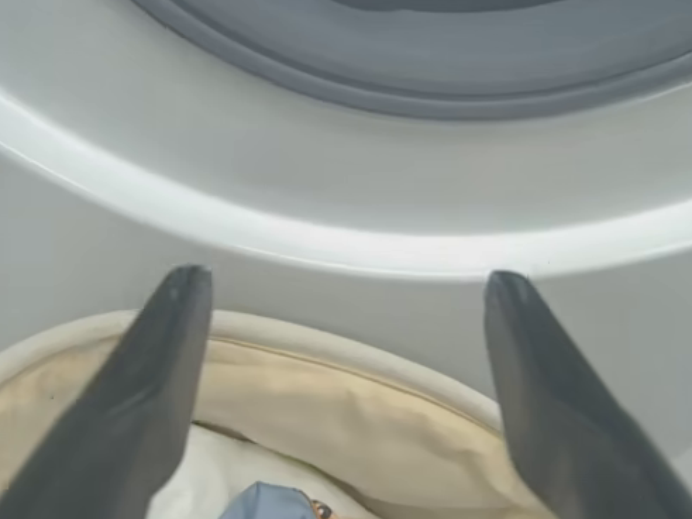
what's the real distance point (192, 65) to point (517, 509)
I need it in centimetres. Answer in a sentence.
The real-world distance between point (192, 65) and point (517, 509) is approximately 24.9 cm.
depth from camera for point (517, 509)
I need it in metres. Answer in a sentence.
Measured from the camera, point (517, 509) is 0.336 m away.
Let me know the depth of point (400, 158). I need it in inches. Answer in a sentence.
Seen from the camera, point (400, 158) lies at a depth of 11.4 in.
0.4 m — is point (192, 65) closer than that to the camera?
yes
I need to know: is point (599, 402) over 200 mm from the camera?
no
